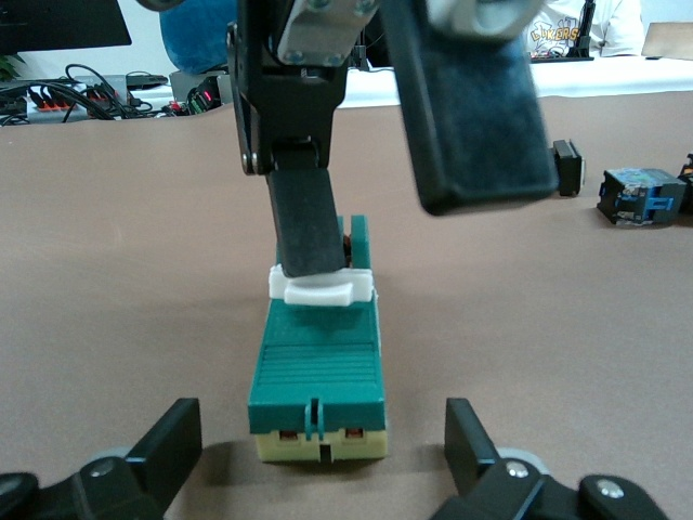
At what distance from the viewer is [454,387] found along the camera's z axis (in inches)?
6.69

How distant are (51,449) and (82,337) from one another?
0.066 m

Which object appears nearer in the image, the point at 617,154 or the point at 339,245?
the point at 339,245

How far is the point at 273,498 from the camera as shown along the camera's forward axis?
0.132 metres

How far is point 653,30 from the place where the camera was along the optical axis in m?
1.355

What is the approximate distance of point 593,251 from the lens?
0.854 feet

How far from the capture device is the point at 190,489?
5.37 inches

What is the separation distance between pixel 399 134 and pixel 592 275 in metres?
0.344

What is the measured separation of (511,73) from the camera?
0.308 feet

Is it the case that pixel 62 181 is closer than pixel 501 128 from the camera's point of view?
No

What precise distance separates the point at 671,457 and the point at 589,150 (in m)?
0.385

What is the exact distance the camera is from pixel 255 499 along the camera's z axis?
132 mm

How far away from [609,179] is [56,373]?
0.353 m

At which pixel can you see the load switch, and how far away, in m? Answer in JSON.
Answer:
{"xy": [318, 374], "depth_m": 0.139}

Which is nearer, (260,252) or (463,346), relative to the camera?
(463,346)

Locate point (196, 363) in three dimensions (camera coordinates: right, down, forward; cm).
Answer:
(-6.9, 4.4, 18.7)

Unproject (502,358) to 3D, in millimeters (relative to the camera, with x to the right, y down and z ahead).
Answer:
(67, 41, 183)

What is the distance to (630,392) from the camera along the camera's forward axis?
0.164 metres
